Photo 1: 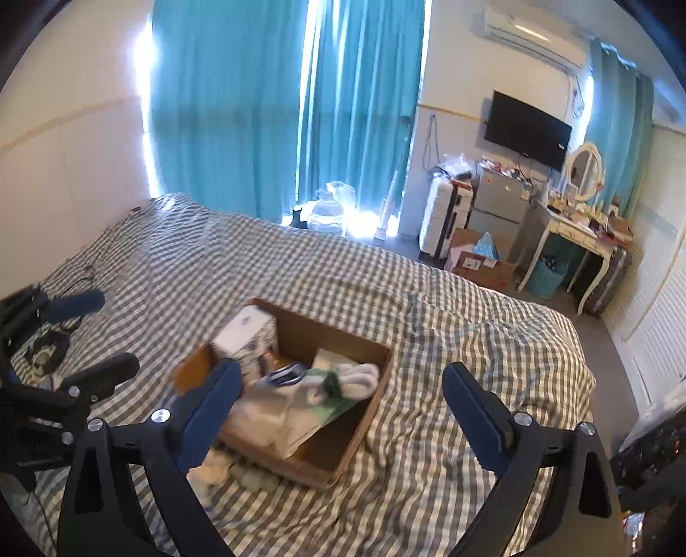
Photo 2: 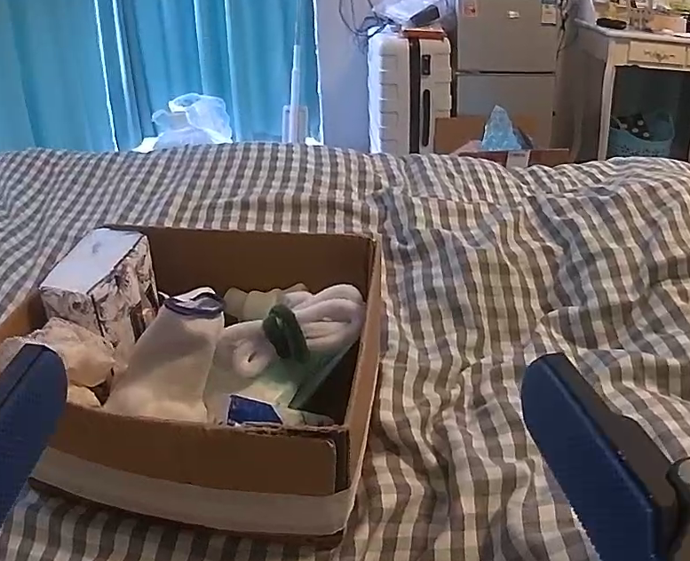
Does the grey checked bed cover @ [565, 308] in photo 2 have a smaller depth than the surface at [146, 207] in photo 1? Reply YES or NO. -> YES
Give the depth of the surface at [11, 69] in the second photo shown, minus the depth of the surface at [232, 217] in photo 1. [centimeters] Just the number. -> 71.3
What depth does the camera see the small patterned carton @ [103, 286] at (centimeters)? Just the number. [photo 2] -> 31.1
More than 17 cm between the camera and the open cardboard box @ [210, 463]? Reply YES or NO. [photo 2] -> YES
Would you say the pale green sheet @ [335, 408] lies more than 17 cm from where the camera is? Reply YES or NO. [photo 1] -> YES
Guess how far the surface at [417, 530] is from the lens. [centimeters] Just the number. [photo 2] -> 30.4
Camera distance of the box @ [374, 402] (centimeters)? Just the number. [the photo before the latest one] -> 27.2
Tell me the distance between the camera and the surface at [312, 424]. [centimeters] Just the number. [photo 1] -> 29.0
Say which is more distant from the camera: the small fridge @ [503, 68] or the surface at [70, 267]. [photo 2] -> small fridge @ [503, 68]
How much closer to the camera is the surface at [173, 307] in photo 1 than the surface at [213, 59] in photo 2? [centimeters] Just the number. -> 178.1
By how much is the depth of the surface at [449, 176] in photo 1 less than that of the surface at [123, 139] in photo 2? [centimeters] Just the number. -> 67.6
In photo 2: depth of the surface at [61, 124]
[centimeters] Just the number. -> 176.6
